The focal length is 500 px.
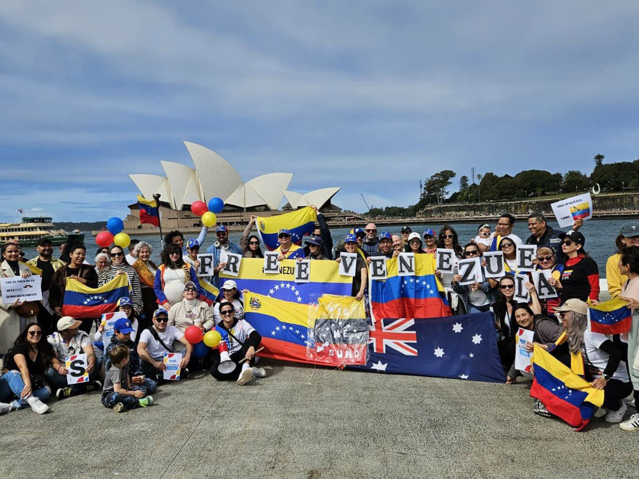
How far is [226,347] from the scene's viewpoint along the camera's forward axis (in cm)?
618

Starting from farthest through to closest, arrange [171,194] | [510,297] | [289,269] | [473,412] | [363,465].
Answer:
[171,194] > [289,269] > [510,297] > [473,412] > [363,465]

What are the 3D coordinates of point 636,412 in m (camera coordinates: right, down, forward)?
(2.94, 1.61, 4.80)

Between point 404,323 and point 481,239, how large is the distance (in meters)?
2.22

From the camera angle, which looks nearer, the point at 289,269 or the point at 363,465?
the point at 363,465

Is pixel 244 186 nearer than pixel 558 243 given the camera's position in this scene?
No

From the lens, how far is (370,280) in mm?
7109

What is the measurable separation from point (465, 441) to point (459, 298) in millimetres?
2739

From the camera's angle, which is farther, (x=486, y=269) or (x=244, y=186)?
(x=244, y=186)

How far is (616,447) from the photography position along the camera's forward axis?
4091 millimetres

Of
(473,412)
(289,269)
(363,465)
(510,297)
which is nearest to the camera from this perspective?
(363,465)

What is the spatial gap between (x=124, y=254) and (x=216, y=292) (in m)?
1.46

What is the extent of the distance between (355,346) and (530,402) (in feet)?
6.82

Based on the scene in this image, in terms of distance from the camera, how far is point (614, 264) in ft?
16.7

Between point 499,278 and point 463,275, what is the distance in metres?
0.43

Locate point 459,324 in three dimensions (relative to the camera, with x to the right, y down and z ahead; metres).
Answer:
(1.61, 0.98, 5.89)

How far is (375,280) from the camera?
23.7ft

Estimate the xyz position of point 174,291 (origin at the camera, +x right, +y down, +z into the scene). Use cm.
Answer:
(-196, 70, 670)

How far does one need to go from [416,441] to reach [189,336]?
298 centimetres

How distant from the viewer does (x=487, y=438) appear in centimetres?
427

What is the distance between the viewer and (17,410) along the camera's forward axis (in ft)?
16.5

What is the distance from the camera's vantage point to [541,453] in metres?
3.99

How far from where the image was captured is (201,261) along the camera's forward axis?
7185 mm
